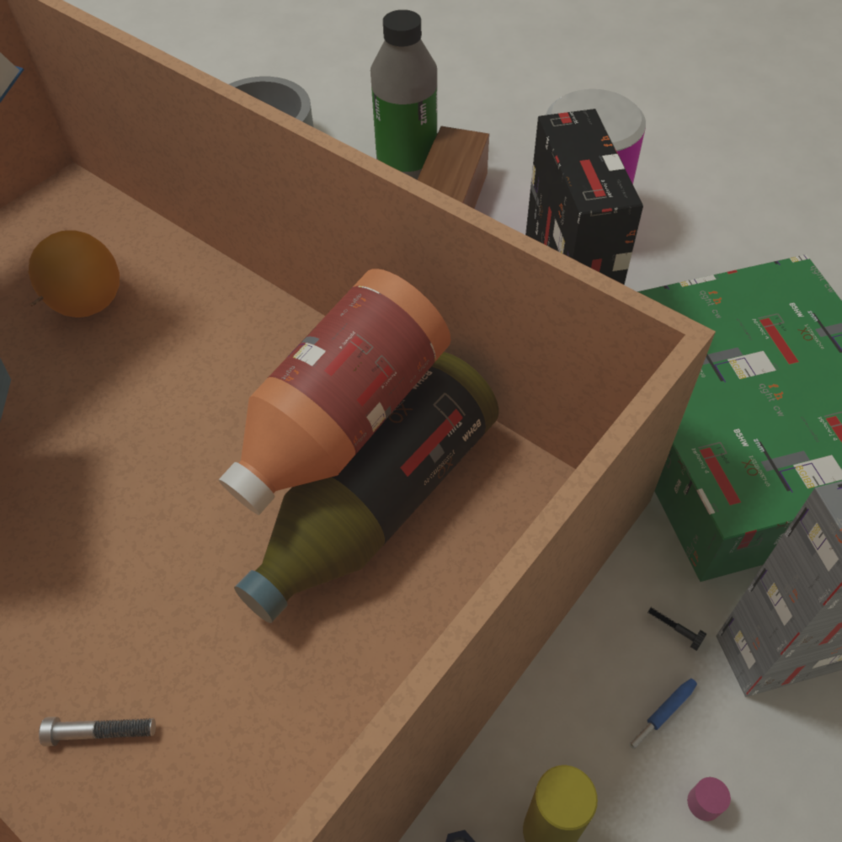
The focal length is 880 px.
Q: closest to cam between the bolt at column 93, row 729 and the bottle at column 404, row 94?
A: The bolt.
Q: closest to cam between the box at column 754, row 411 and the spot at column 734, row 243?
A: The box at column 754, row 411.
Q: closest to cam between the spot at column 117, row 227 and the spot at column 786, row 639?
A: The spot at column 786, row 639.
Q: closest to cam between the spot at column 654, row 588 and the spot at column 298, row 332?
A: The spot at column 654, row 588.
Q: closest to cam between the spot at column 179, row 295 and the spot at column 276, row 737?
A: The spot at column 276, row 737.
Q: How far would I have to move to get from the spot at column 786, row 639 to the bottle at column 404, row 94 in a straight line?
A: 0.49 m.
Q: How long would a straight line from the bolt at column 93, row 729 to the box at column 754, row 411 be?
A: 0.44 m.
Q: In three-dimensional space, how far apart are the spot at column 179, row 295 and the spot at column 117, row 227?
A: 0.10 m.
